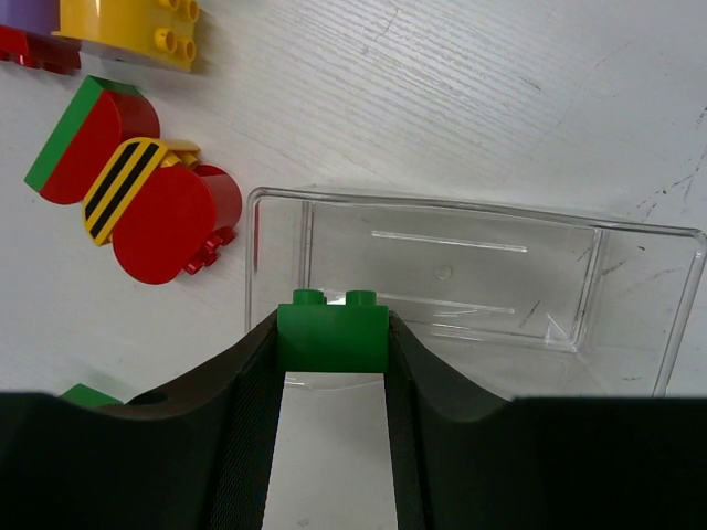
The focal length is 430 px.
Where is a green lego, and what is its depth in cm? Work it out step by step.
Position in the image: (343, 339)
Edges: (331, 372), (333, 305)
Span in pixels = √((333 - 331)² + (372 - 305)²) = 67 px
True span ≈ 2.0 cm
Depth = focal length × true span / span in pixels = 430 × 2.0 / 67 = 12.8 cm
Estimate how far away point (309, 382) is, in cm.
25.0
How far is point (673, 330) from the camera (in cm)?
21.4
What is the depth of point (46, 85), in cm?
22.7
